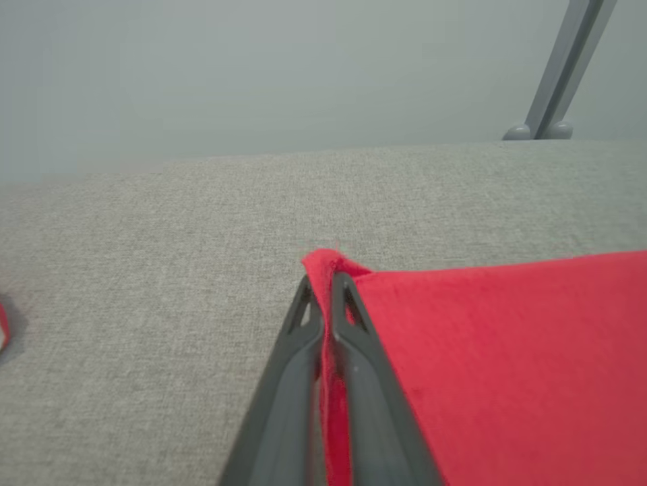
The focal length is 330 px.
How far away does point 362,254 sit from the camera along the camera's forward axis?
0.524 feet

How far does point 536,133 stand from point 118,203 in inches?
23.29

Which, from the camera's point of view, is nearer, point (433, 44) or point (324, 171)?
point (324, 171)

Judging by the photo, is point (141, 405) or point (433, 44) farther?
point (433, 44)

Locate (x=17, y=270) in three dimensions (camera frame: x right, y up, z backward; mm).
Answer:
(-158, -14, -169)

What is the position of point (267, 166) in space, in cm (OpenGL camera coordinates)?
(-4.1, 5.7, -24.8)

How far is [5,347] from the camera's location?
135mm

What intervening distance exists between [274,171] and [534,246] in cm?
16.9

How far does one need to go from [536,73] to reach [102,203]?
557mm

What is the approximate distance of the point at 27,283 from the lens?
162mm

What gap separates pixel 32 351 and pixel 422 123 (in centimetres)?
51.5

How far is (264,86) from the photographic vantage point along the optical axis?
1.538ft

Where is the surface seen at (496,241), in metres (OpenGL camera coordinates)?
(0.086, 0.001, -0.161)

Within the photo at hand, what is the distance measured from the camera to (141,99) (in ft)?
1.566

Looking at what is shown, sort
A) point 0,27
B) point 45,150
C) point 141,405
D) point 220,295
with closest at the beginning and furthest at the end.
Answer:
1. point 141,405
2. point 220,295
3. point 0,27
4. point 45,150

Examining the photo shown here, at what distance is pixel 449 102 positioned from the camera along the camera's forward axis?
0.488 m

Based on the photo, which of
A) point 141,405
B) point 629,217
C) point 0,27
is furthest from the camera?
point 0,27

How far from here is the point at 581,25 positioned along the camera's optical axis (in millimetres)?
424

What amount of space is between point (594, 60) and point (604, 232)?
0.461m

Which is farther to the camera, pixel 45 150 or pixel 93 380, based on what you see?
pixel 45 150

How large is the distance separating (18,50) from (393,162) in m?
0.521

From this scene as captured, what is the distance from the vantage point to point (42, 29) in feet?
1.352

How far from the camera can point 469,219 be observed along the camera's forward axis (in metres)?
0.176
